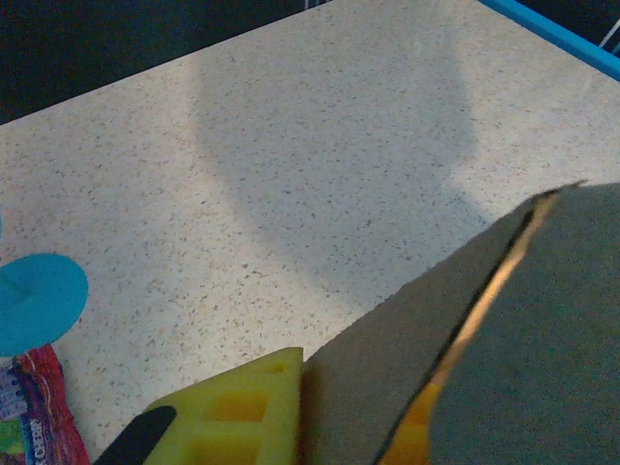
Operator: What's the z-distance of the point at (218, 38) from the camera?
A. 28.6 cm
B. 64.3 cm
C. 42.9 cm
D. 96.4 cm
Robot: C.
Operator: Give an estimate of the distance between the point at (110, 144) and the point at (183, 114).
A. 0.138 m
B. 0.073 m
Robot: B.
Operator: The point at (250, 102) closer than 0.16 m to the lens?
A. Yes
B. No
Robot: B.
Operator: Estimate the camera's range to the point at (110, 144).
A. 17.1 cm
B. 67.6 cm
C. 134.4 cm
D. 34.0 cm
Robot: D.
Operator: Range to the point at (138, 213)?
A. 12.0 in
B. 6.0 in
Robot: A.
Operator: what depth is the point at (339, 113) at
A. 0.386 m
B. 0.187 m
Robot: A.
